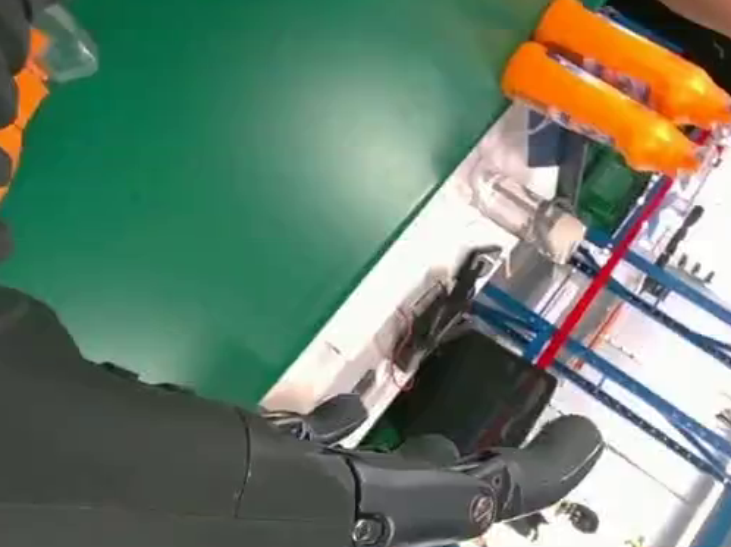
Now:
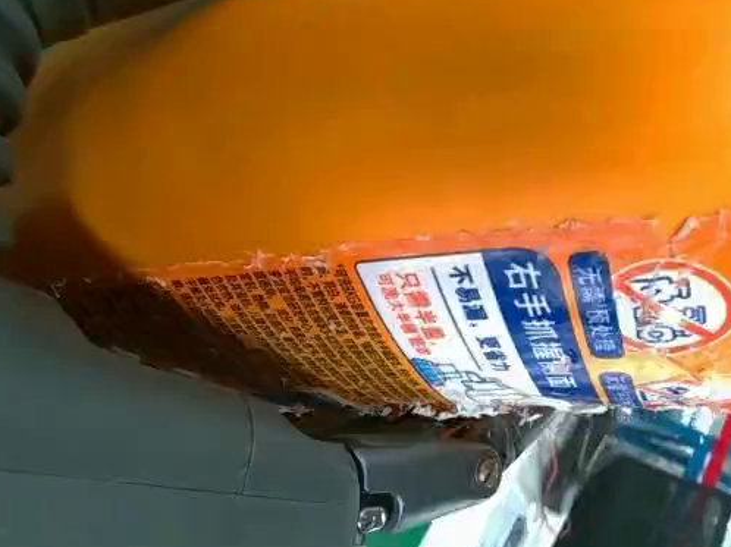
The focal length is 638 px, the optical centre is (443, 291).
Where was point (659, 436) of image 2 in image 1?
[510, 318]
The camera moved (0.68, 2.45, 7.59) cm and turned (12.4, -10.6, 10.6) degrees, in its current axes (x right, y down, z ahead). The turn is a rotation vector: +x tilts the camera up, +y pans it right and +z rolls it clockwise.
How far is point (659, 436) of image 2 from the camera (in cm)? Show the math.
Same point in image 1: (510, 318)
Lens distortion: small
With the camera's turn undone = (510, 318) rotated by (-12.4, 10.6, -10.6) degrees = (655, 438)
Disparity in x = 655 - 659 = -4 px, too small to triangulate
Depth by eye ~ 219.8 cm
